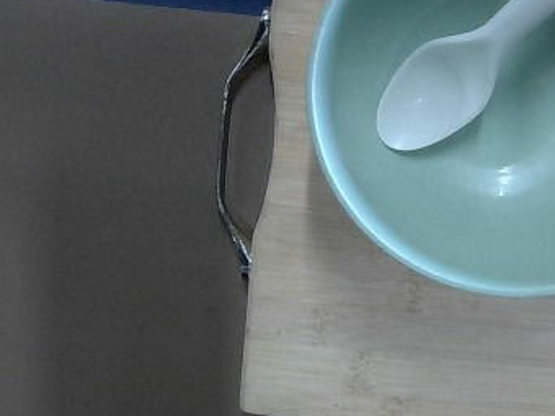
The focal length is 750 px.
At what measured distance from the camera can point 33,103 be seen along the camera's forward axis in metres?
0.343

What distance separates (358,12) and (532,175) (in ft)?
0.315

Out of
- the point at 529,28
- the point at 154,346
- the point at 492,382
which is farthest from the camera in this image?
the point at 154,346

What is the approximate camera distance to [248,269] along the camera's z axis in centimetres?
33.5

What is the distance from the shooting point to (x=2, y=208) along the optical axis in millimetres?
349

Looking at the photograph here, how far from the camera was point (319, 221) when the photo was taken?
32.4 centimetres

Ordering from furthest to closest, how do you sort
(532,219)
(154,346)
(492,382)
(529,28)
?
(154,346) > (492,382) > (532,219) > (529,28)

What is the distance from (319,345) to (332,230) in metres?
0.051

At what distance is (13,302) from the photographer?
0.353m

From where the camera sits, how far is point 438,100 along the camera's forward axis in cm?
28.1

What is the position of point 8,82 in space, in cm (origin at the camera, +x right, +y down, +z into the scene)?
(-12.0, -5.6, 34.3)

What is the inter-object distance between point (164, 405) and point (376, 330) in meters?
0.105

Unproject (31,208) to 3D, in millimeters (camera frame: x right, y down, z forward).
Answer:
(-111, 0, 348)

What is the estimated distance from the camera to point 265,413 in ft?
1.108

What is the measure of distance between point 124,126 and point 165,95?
2.3cm

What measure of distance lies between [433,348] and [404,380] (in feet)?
0.064

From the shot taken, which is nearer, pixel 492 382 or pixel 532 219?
pixel 532 219

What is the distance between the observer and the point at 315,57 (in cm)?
25.0

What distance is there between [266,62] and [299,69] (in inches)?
0.81

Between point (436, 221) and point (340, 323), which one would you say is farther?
point (340, 323)

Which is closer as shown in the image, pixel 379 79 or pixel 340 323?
pixel 379 79

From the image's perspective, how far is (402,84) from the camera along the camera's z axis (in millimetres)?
283

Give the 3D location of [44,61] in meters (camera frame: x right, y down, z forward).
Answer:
(-0.103, -0.066, 0.340)
